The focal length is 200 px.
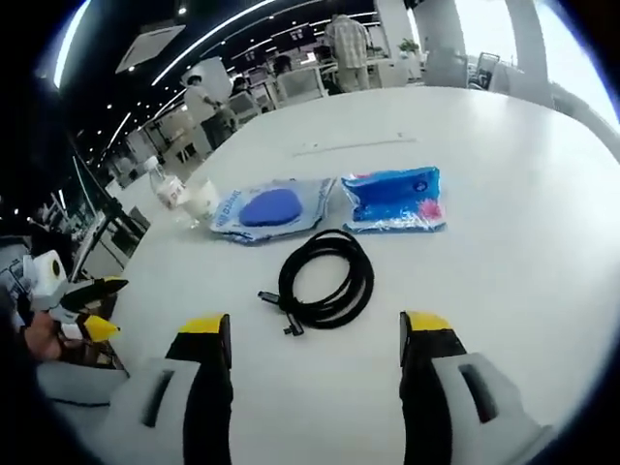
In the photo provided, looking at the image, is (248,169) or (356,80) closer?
(248,169)

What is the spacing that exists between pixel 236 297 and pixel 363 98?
2.587 ft

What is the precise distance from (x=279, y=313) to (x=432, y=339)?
0.542 feet

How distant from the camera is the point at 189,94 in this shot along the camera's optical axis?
7.811ft

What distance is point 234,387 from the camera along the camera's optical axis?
0.507ft

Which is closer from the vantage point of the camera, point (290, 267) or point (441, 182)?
point (290, 267)

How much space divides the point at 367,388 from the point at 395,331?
0.058 m

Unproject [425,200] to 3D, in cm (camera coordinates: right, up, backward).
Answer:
(14.0, 3.6, -22.6)

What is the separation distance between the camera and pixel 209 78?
2.889 m

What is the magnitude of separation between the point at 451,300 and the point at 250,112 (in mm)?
2981

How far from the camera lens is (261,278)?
0.244 meters

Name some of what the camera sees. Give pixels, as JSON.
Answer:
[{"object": "coiled black cable", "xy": [325, 279]}]

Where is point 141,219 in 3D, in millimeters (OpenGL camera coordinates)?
(-1609, 92, -1423)

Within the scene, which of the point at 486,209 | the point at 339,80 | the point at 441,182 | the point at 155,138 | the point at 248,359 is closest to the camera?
the point at 248,359

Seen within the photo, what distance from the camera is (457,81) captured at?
1.146m

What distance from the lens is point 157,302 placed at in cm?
26.9

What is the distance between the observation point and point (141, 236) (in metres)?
0.660

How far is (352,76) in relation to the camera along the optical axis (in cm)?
190.3
